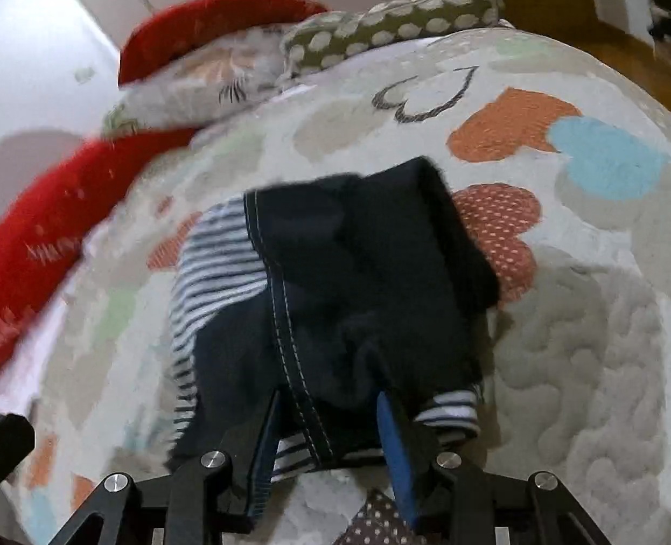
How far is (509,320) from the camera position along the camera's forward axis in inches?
5.13

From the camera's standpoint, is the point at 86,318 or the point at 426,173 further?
the point at 86,318

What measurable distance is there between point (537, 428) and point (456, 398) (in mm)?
39

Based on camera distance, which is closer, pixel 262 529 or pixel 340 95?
pixel 262 529

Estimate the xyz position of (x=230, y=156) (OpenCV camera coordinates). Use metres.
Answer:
(-0.137, -0.158, 0.409)

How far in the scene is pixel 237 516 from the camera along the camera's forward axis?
0.056m

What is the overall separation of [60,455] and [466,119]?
1.658ft

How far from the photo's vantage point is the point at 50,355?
1.162ft

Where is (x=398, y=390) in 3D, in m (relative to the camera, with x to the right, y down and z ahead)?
(0.021, 0.038, 0.101)

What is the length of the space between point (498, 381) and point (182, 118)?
70.8cm

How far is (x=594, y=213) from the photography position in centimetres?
13.9

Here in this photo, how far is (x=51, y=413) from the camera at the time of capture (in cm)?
27.5

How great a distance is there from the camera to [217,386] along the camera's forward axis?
0.120 metres

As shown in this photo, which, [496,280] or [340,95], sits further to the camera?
[340,95]

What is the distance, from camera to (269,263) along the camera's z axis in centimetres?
14.0

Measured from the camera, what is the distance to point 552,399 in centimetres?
10.2

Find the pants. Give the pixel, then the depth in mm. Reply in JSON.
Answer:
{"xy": [343, 284], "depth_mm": 122}

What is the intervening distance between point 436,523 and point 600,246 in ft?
0.491
